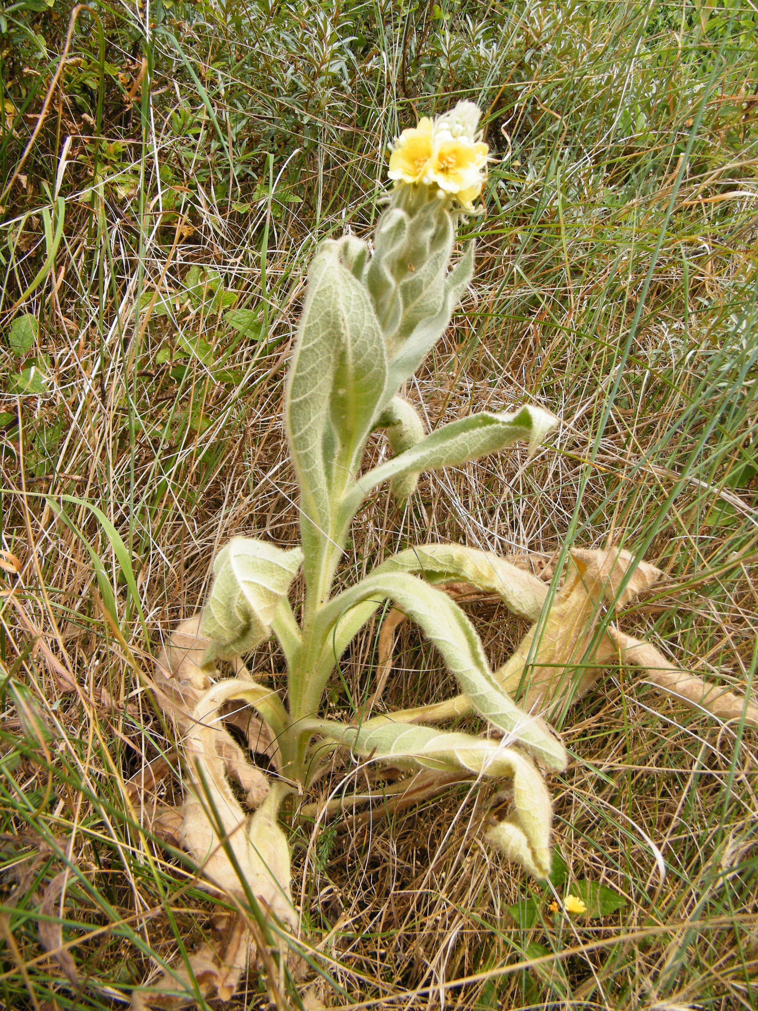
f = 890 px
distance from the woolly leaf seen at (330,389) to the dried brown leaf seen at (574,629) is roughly 0.20 meters
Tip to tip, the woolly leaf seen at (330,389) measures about 0.16 meters.
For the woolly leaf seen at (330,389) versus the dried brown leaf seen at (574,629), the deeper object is the dried brown leaf.
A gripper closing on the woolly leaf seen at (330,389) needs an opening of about 0.04 meters.
